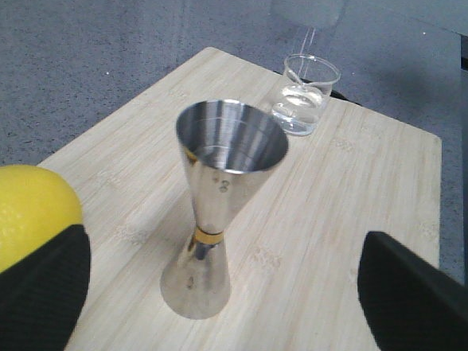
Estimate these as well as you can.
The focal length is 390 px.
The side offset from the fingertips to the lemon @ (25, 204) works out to 92 millimetres left.
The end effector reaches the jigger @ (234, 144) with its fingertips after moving 4 millimetres right, 10 millimetres up and 67 millimetres forward.
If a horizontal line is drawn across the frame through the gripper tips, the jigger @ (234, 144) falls above it.
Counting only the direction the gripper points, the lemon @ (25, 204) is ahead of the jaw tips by 64 millimetres.
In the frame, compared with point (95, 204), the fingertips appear lower.
